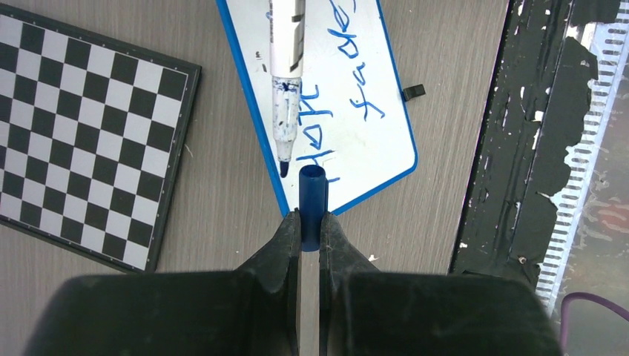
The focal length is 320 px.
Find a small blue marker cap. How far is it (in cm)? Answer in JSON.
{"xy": [313, 182], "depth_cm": 12.9}
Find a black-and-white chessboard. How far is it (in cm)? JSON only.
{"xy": [97, 94], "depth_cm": 43.2}
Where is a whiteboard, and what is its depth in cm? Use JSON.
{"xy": [354, 136], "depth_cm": 30.7}
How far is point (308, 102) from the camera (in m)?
0.271
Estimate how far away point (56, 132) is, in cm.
45.1
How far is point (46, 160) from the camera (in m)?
0.461
